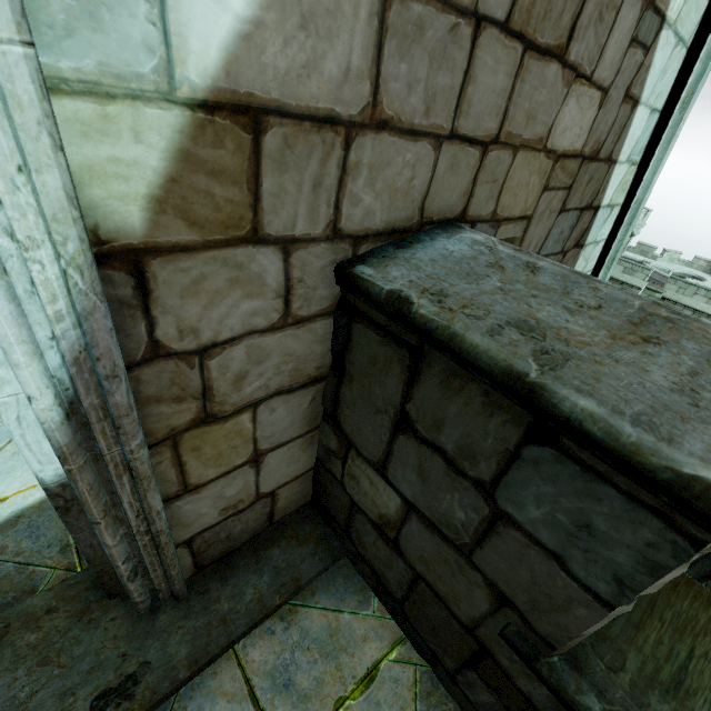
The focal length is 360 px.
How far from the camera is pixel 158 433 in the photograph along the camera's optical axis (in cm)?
117

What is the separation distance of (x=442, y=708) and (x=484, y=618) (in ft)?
2.26

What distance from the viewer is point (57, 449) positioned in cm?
98

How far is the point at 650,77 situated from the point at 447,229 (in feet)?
6.35

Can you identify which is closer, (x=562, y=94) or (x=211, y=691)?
(x=211, y=691)

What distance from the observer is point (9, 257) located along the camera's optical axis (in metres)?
0.72

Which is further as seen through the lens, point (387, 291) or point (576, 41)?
point (576, 41)

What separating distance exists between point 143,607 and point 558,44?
119 inches

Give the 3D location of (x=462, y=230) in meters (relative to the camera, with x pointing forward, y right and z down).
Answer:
(1.52, 0.46, -0.54)

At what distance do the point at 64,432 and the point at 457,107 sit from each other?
63.8 inches

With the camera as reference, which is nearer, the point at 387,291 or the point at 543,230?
the point at 387,291

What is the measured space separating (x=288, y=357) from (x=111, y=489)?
735 millimetres

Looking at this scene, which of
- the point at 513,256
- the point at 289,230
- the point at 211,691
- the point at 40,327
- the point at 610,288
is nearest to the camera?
the point at 40,327

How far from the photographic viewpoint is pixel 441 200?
4.89ft

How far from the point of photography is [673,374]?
89 centimetres

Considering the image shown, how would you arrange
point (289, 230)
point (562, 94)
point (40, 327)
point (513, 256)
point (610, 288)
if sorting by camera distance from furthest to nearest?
point (562, 94)
point (513, 256)
point (610, 288)
point (289, 230)
point (40, 327)

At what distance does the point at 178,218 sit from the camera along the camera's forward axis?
87cm

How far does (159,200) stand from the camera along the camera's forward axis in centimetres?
83

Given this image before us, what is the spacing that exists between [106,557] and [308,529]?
0.98 metres

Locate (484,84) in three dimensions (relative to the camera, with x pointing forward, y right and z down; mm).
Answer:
(1307, 476, -994)

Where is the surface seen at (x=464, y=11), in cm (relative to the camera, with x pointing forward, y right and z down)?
(109, 34, -106)

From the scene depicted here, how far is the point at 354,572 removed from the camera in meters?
1.98

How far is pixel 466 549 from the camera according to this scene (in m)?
1.26
